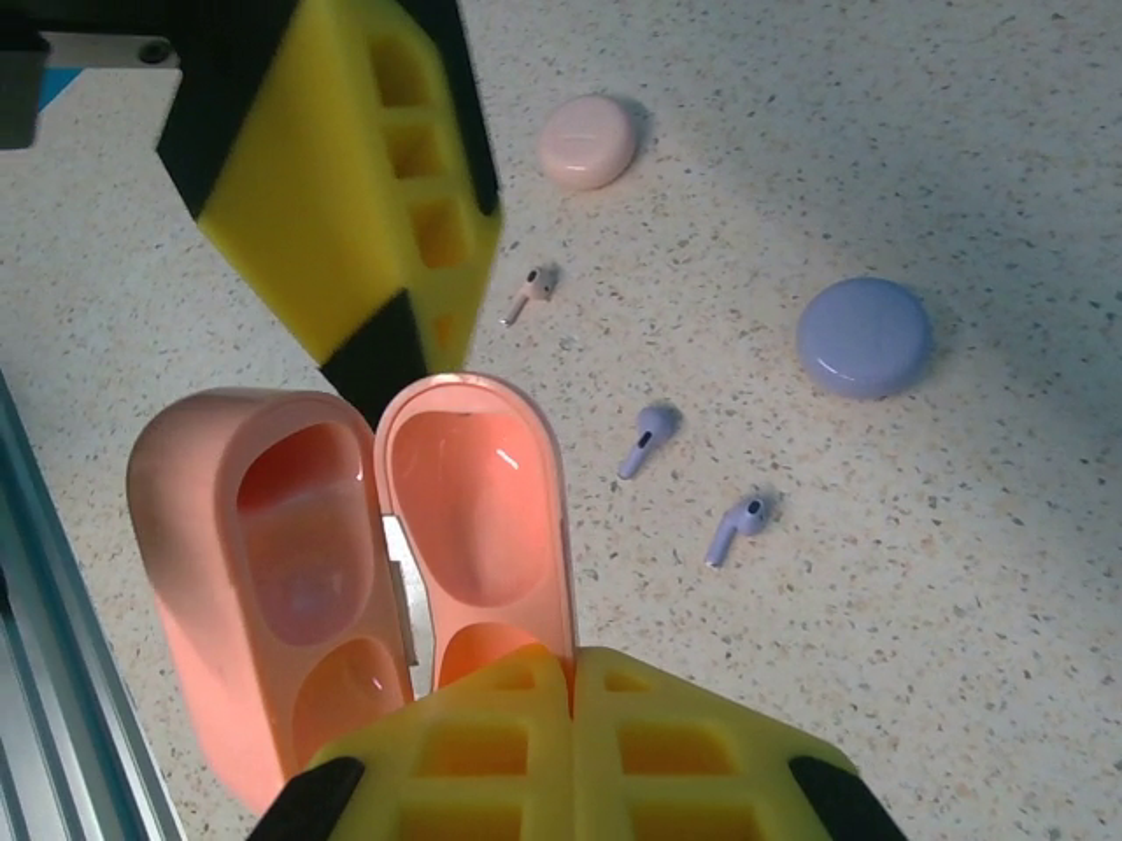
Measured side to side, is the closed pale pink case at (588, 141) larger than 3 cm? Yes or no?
yes

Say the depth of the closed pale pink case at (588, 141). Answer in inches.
roughly 12.9 in

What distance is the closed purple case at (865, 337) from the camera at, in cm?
roughly 26.2 cm

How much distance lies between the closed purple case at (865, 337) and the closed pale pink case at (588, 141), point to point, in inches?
roughly 6.3 in

